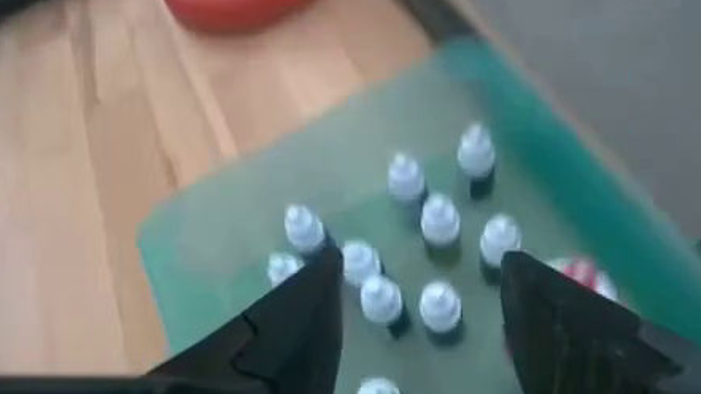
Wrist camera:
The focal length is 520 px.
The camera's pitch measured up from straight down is 34°.
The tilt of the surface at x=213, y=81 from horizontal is 0°.
